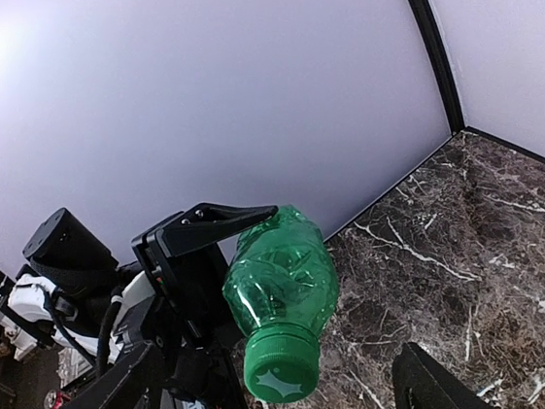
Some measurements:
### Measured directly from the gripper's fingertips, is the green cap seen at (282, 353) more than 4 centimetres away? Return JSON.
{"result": false}

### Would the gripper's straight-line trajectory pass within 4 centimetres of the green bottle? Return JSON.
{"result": true}

